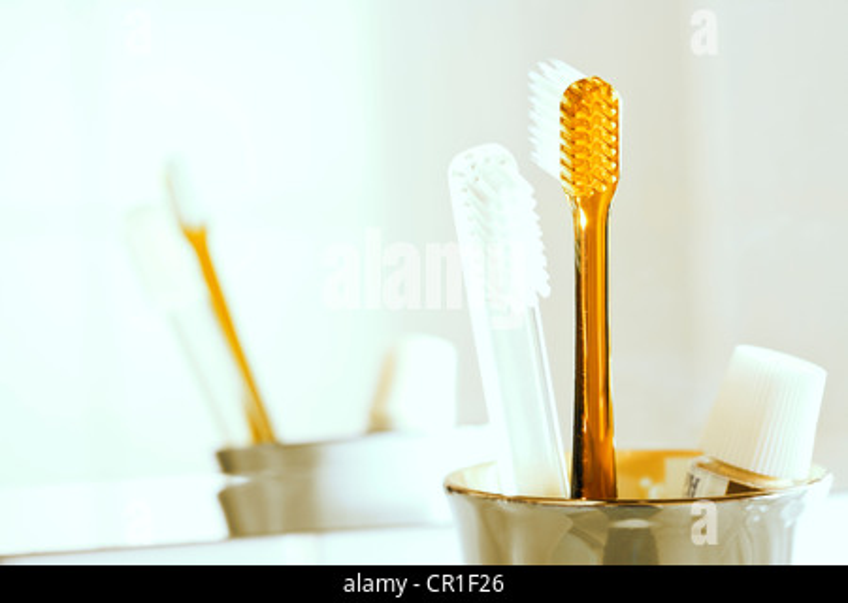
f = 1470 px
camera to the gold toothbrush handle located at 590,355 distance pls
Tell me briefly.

The depth is 31.3 centimeters.

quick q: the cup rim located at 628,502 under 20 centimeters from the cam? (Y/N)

N

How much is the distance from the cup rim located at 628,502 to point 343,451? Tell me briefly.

Looks like 12.6 centimeters.

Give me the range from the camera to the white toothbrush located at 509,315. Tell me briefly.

Roughly 33.3 centimeters.

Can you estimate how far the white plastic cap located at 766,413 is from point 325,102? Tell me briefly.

Roughly 16.8 centimeters.

